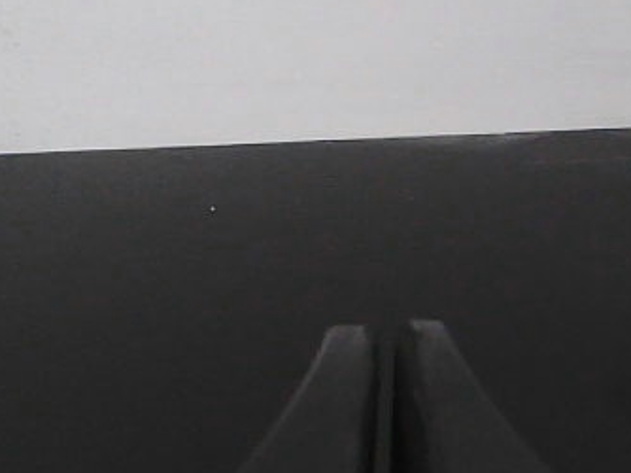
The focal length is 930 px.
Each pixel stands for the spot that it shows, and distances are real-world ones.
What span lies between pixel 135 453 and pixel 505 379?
0.204 m

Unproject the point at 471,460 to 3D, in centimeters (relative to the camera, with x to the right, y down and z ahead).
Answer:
(1.4, 2.0, 8.6)

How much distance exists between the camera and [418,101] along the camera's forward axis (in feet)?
2.755

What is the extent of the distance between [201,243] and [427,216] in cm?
16.5

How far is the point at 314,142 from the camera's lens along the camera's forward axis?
0.800 m

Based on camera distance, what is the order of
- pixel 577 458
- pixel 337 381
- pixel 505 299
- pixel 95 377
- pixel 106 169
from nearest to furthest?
pixel 337 381 → pixel 577 458 → pixel 95 377 → pixel 505 299 → pixel 106 169

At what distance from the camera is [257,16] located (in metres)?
0.799

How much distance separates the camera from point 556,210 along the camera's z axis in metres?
0.690

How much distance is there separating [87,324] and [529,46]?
0.457 metres

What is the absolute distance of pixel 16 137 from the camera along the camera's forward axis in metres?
0.860

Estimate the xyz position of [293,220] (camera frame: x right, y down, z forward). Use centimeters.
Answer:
(-1.6, -1.2, 68.7)

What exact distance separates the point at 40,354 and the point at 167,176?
0.714ft

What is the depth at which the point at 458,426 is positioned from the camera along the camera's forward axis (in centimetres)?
9.2

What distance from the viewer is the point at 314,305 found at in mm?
598

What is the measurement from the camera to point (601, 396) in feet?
1.702

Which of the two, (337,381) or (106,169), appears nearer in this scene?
(337,381)

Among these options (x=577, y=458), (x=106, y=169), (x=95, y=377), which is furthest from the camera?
(x=106, y=169)

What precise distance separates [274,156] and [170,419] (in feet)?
1.010

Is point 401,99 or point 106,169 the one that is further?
point 401,99

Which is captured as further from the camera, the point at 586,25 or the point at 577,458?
the point at 586,25

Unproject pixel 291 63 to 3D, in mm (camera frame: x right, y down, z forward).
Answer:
(-22, -153, 821)

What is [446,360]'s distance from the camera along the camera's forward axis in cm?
10.8

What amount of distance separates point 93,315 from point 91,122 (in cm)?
30.3
